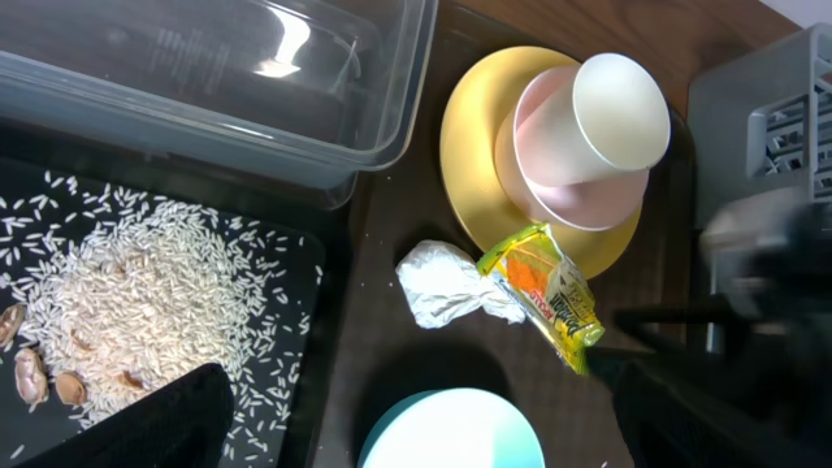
### In OpenGL-style texture coordinates with v = 0 at the bottom of the image, which has the greater v, the snack wrapper or the white cup?
the white cup

### Which way, left or right, is the correct direction to pan the camera to centre the white cup?
right

